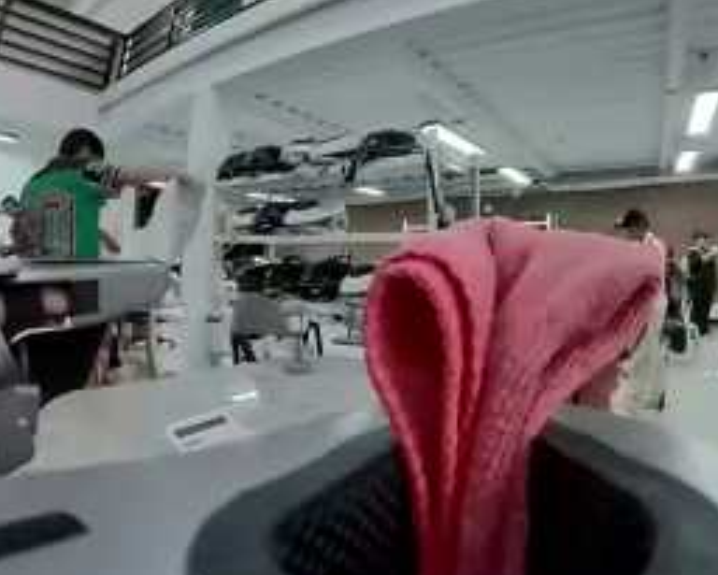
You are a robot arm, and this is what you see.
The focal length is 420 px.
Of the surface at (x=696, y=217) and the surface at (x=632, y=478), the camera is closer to the surface at (x=632, y=478).
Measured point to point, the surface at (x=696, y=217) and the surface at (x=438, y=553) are 6.0 m apart.
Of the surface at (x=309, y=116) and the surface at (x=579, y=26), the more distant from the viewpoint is the surface at (x=309, y=116).
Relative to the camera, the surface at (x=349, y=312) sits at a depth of 2.6 m.
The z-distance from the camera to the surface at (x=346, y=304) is 2.6 m.
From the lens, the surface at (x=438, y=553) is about 0.1 m away.
